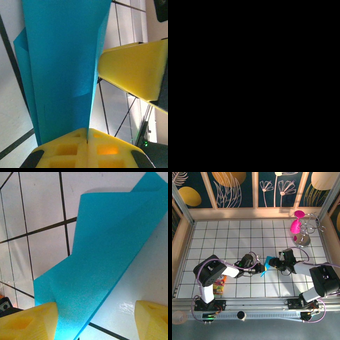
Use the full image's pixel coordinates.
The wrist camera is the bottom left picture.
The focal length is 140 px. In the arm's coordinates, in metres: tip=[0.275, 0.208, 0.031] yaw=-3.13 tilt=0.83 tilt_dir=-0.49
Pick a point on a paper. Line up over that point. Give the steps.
Paper: pixel (113, 249)
Going straight down, the gripper lands at: (98, 306)
Offset right in the picture ≈ 0.008 m
Offset up in the picture ≈ 0.039 m
Picture right, in the arm's axes = (cos(yaw), sin(yaw)) = (cos(-3.13), sin(-3.13)) = (-1.000, -0.012)
Picture up, in the arm's axes = (-sin(yaw), cos(yaw)) = (0.012, -1.000)
Move = offset right × picture right + offset up × picture up = 0.008 × (-1.000, -0.012) + 0.039 × (0.012, -1.000) = (-0.008, -0.039) m
Target = tip + move = (0.275, 0.208) + (-0.008, -0.039) = (0.267, 0.169) m
Length of the move = √((-0.008)² + (-0.039)²) = 0.040 m
Lined up before the move (within 0.02 m)? 0.040 ≥ 0.02, so no
